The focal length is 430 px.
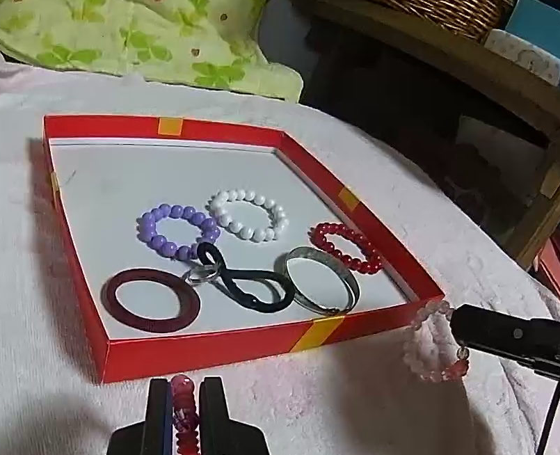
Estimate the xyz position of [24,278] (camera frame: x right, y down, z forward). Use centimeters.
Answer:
(-15.1, 2.8, 21.9)

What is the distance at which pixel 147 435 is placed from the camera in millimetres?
85

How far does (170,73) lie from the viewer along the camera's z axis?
2.228 feet

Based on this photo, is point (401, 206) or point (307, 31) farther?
point (307, 31)

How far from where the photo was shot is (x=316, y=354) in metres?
0.255

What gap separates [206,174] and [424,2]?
632mm

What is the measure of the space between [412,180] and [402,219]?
7.14 inches

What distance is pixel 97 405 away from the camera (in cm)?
17.4

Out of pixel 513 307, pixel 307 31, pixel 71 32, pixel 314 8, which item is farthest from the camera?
pixel 307 31

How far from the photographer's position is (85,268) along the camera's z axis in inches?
9.18

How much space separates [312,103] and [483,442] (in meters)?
1.151

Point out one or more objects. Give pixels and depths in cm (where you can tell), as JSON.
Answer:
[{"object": "pale pink bead bracelet", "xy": [430, 345]}, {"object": "red tray", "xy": [213, 351], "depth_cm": 20.6}, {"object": "pink-and-white bead bracelet", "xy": [185, 428]}, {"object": "black band", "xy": [242, 287]}]

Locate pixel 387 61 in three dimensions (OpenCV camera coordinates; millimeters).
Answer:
(337, -491, 1182)

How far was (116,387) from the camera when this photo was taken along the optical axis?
0.609 feet

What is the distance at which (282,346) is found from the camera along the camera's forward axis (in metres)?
0.237

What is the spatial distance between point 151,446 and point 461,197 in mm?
989

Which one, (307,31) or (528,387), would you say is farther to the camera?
(307,31)

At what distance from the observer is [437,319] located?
0.250 m
